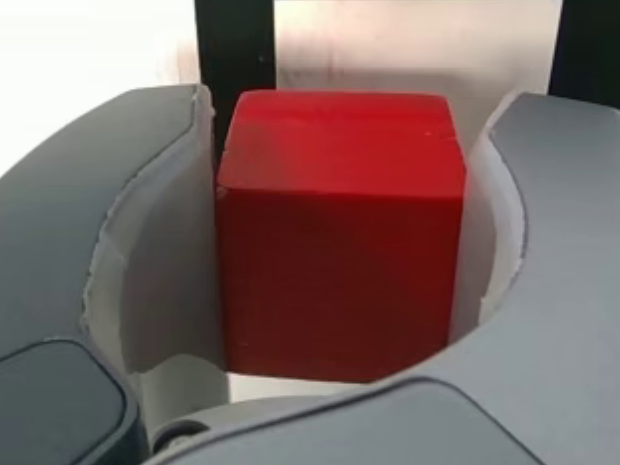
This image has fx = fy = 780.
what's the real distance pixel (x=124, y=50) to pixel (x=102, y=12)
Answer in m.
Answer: 0.010
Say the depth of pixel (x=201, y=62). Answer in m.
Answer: 0.180
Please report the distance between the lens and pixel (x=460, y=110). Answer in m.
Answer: 0.184
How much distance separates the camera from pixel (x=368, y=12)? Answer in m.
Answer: 0.171
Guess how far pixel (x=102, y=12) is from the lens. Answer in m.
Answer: 0.173
